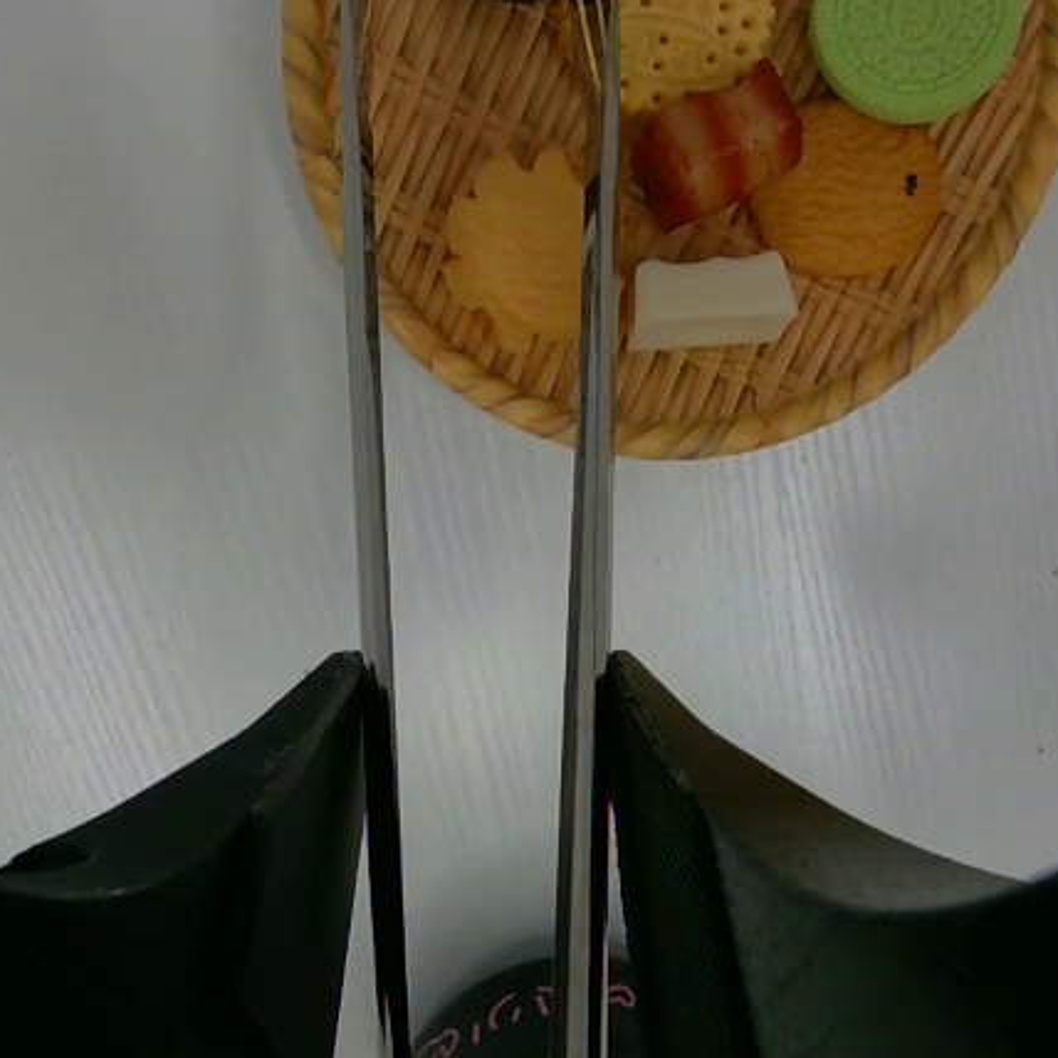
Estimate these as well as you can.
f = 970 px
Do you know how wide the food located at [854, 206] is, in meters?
About 0.034 meters.
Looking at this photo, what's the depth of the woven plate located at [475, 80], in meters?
About 0.221 meters.
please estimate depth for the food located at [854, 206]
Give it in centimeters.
About 22.3 centimeters.
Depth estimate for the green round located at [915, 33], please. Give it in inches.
About 8.2 inches.
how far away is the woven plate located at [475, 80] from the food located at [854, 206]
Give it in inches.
About 3.6 inches.
